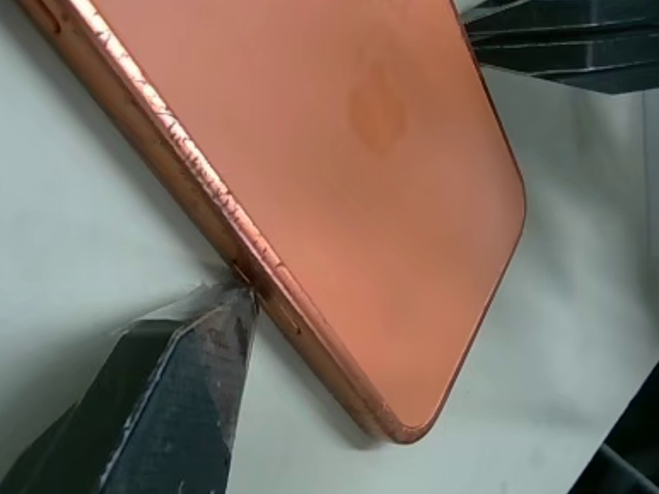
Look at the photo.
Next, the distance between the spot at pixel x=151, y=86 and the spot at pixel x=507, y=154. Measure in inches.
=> Approx. 3.6 in.
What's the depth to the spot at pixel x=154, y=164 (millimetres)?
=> Approx. 92 mm.
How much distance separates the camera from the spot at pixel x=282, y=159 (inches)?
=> Approx. 3.9 in.
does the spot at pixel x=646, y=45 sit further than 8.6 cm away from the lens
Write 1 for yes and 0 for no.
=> 1
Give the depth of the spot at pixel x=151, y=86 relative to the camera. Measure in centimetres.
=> Approx. 8.5 cm.
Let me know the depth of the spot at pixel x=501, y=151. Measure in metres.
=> Approx. 0.149 m.
